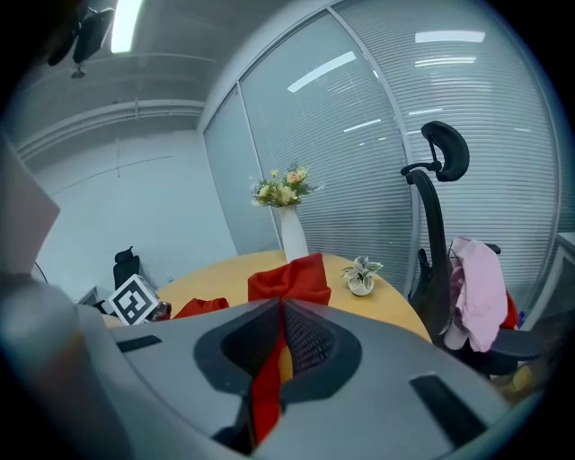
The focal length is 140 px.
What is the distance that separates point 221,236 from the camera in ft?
6.656

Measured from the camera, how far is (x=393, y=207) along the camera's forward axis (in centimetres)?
63.6

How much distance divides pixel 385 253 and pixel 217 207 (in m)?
2.153

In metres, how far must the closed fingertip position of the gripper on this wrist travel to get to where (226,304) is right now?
0.326

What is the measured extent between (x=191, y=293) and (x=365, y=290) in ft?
2.007

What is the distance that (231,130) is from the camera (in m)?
1.267

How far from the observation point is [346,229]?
873mm

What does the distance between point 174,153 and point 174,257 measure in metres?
1.565

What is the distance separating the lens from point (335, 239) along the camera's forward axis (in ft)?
3.124

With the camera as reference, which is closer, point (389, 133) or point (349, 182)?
point (389, 133)

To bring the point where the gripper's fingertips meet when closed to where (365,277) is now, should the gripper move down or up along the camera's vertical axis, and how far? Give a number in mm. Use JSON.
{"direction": "down", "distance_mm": 50}

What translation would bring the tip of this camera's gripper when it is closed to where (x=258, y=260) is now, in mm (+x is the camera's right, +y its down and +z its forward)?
(-120, 93, 554)

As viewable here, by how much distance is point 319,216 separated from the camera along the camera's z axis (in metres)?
0.979

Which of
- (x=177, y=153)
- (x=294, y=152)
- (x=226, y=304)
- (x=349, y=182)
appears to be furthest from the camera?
(x=177, y=153)

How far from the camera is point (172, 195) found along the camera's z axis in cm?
157.2

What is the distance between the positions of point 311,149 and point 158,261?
2.262m

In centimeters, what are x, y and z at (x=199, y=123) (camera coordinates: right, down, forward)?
(-138.3, -179.0, 166.3)

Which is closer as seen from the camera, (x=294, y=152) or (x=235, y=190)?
(x=294, y=152)

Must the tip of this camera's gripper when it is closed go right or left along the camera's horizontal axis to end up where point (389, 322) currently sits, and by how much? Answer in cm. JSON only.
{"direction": "right", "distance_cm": 21.5}

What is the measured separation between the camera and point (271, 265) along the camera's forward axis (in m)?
0.578

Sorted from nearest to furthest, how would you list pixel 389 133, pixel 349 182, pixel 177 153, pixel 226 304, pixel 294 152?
pixel 226 304 → pixel 389 133 → pixel 349 182 → pixel 294 152 → pixel 177 153

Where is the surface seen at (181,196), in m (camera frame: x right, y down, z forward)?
(-1.483, -0.514, 1.649)

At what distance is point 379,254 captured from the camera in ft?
2.519

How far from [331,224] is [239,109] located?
57.67 inches

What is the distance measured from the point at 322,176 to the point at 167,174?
2102mm

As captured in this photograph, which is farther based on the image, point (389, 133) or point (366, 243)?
point (366, 243)

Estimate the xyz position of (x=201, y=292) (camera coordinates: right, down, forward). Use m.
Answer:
(-0.325, 0.240, 0.463)
